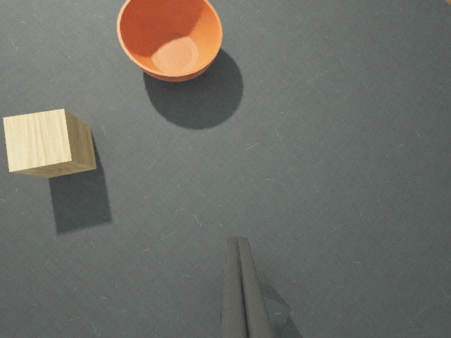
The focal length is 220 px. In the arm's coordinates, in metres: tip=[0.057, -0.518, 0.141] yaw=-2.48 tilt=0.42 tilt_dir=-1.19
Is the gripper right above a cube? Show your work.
Cube: at (48, 144)
Where the gripper would land: (220, 223)
Gap right in the image ~ -0.167 m
Gap up in the image ~ 0.075 m
Image right, in the arm's axes = (cos(yaw), sin(yaw)) = (cos(-2.48), sin(-2.48)) = (-0.789, -0.614)
Image up, in the arm's axes = (-sin(yaw), cos(yaw)) = (0.614, -0.789)
Move = gap right * image right + gap up * image up = -0.167 * (-0.789, -0.614) + 0.075 * (0.614, -0.789) = (0.178, 0.043) m
Target = tip + move = (0.057, -0.518) + (0.178, 0.043) = (0.235, -0.475) m
Distance to move = sqrt(0.178**2 + 0.043**2) = 0.183 m
Lined up (within 0.02 m)? 0.183 >= 0.02, so no
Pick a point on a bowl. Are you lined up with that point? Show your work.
Bowl: at (170, 36)
Where the gripper would land: (220, 223)
Gap right in the image ~ -0.072 m
Gap up in the image ~ 0.239 m
Image right, in the arm's axes = (cos(yaw), sin(yaw)) = (cos(-2.48), sin(-2.48)) = (-0.789, -0.614)
Image up, in the arm's axes = (-sin(yaw), cos(yaw)) = (0.614, -0.789)
Move = gap right * image right + gap up * image up = -0.072 * (-0.789, -0.614) + 0.239 * (0.614, -0.789) = (0.204, -0.144) m
Target = tip + move = (0.057, -0.518) + (0.204, -0.144) = (0.261, -0.662) m
Distance to move = sqrt(0.204**2 + (-0.144)**2) = 0.250 m
Lined up (within 0.02 m)? 0.250 >= 0.02, so no
